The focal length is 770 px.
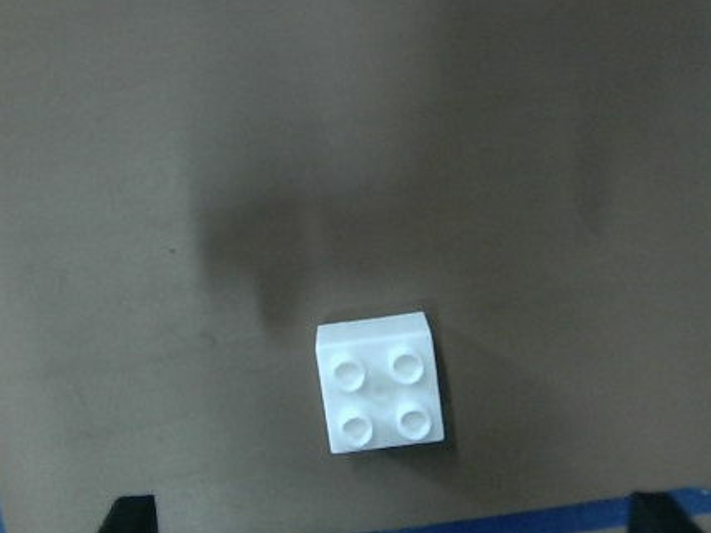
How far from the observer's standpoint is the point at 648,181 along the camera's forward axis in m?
0.21

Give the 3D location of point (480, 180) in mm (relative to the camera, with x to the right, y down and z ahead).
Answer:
(34, -24, 212)

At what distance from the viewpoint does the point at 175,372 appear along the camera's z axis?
0.22m

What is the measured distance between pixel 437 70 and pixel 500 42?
1.8cm

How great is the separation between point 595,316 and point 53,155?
158 millimetres

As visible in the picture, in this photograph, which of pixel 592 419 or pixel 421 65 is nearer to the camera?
pixel 421 65

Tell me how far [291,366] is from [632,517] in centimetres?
10.5

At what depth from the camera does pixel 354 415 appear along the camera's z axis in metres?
0.21

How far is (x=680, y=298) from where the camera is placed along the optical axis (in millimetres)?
220

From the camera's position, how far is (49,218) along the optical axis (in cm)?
21.2

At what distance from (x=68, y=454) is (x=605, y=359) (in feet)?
0.52

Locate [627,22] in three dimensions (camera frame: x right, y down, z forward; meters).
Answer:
(0.072, -0.065, 0.202)

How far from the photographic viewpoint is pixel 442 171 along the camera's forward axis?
21.1 cm

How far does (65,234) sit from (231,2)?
79 mm

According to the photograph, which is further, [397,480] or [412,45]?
[397,480]

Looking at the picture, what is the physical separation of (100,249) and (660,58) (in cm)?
16.1

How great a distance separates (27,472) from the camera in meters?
0.23

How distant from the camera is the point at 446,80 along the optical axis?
205 millimetres

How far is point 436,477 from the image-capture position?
0.23 meters

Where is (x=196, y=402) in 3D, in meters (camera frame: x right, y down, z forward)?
(-0.046, 0.040, 0.226)

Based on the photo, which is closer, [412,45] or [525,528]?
[412,45]
